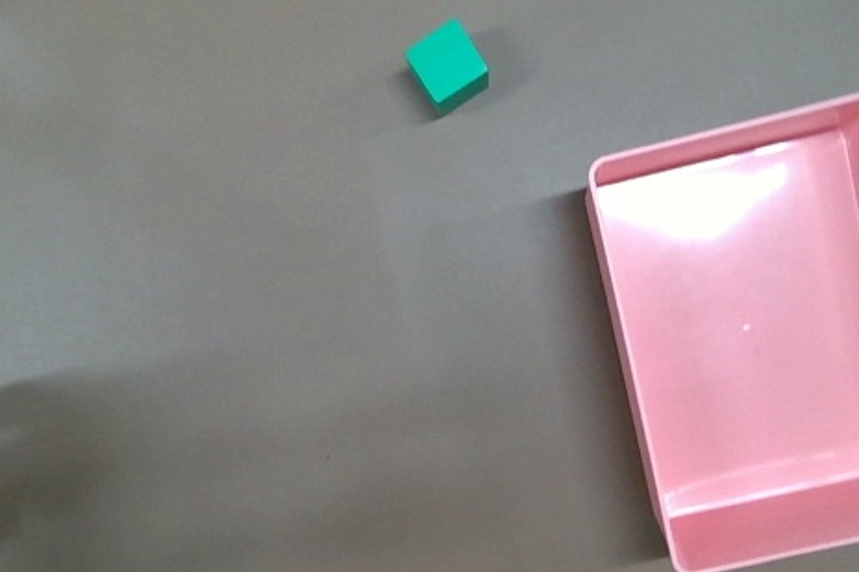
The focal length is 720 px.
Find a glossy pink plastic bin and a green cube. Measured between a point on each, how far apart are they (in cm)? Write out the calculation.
Glossy pink plastic bin: pixel (780, 269), depth: about 61.0 cm
Green cube: pixel (447, 62), depth: about 56.0 cm
Difference in the image plane: about 32.5 cm
Depth difference = 61.0 - 56.0 = 5.0 cm
Straight-line distance = sqrt(difference in the image plane^2 + depth difference^2) = sqrt(32.5^2 + 5.0^2) = 32.9 cm
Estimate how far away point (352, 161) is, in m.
0.621
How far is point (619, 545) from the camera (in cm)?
64.5
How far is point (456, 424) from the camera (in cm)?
64.2
